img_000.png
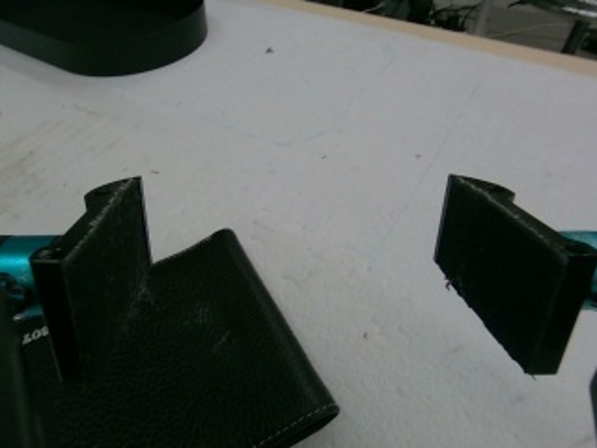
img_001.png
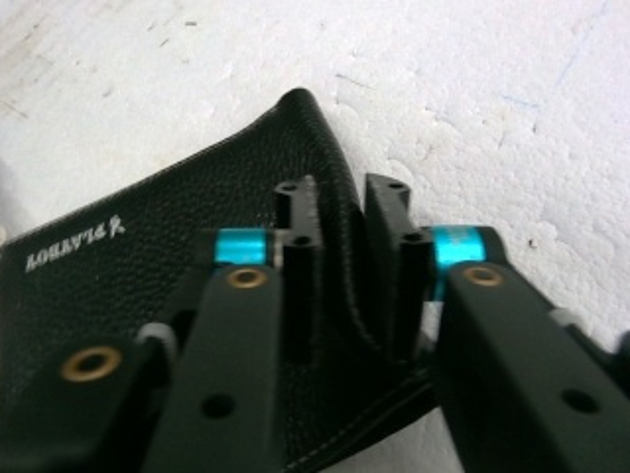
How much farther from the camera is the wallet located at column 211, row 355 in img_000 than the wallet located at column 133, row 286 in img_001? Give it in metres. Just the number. 0.058
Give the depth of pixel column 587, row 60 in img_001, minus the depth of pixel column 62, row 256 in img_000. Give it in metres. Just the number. 0.059
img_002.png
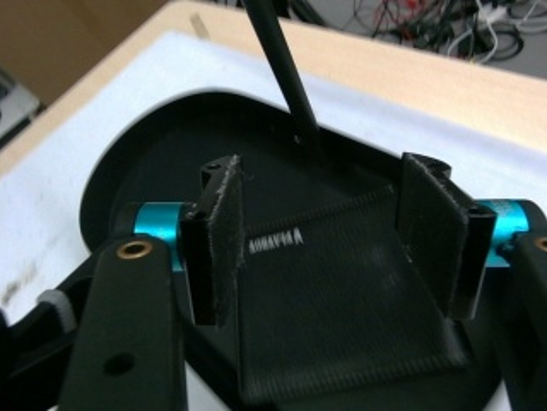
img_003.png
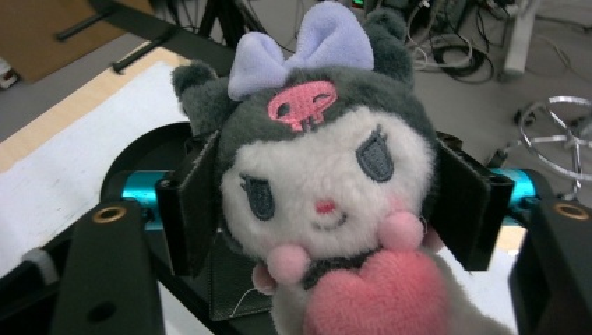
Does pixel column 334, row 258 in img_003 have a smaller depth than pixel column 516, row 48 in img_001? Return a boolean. true
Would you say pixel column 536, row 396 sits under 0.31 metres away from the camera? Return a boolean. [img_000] true
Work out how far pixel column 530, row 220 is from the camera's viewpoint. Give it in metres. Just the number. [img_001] 0.109
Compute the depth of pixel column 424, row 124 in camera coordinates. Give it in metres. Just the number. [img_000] 0.283
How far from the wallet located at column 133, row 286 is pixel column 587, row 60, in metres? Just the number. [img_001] 0.142
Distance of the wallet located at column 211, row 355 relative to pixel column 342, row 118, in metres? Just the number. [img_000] 0.187
